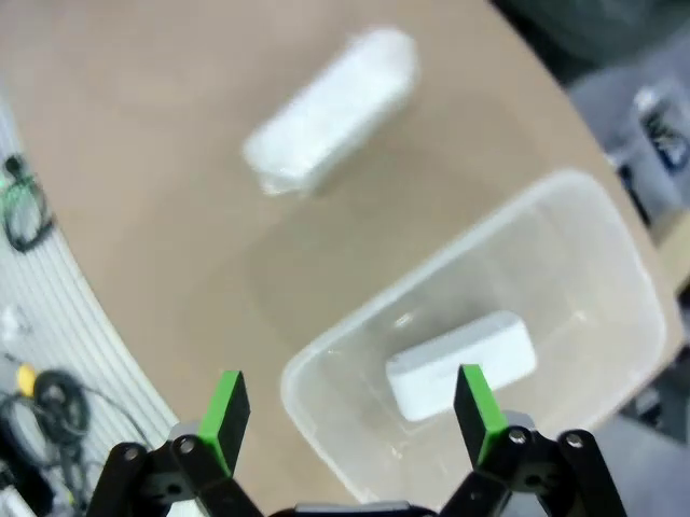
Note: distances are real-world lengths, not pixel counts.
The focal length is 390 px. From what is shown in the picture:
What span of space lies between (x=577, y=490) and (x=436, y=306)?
0.329m

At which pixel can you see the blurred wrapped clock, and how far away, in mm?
(329,111), 311 mm

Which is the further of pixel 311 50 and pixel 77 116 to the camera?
pixel 77 116

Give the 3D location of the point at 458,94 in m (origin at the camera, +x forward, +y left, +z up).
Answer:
(0.375, -0.119, 0.180)

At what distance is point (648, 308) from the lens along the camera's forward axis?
0.931 feet

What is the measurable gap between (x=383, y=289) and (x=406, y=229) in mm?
65

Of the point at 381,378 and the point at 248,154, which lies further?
the point at 381,378

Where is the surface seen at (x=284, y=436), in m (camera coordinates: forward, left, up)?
(0.422, 0.071, -0.198)

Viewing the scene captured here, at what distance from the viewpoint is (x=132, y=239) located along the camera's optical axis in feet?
1.367

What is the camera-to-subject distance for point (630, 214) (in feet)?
1.217

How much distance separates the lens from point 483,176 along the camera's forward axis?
1.251 feet

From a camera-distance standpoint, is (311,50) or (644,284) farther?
(311,50)

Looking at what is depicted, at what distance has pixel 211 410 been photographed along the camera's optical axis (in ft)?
0.372

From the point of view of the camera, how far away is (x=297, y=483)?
42.6 centimetres

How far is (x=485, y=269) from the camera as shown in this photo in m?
0.391

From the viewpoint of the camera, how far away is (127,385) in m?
0.583

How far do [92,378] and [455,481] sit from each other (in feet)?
2.044

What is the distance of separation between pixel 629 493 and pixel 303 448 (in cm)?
186.8
